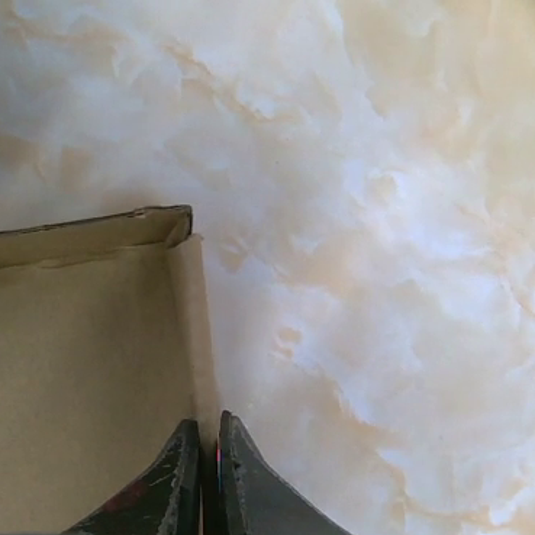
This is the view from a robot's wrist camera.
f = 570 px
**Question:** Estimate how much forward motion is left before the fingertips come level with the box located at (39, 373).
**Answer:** 0.6 cm

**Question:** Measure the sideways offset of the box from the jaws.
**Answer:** Left: 4.2 cm

